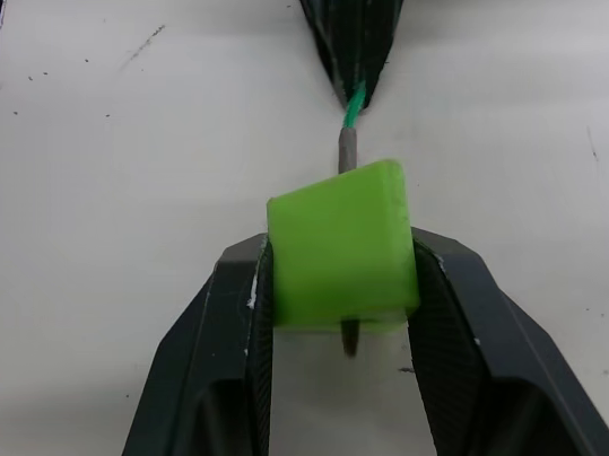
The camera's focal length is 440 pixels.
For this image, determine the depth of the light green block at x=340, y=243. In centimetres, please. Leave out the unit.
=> 8.2
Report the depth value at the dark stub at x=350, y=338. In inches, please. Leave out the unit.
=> 3.6
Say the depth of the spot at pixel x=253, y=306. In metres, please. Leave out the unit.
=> 0.068
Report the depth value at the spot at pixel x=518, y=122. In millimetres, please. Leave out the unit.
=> 121
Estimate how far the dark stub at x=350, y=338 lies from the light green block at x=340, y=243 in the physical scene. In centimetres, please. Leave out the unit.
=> 2.3
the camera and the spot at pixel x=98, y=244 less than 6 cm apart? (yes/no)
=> no
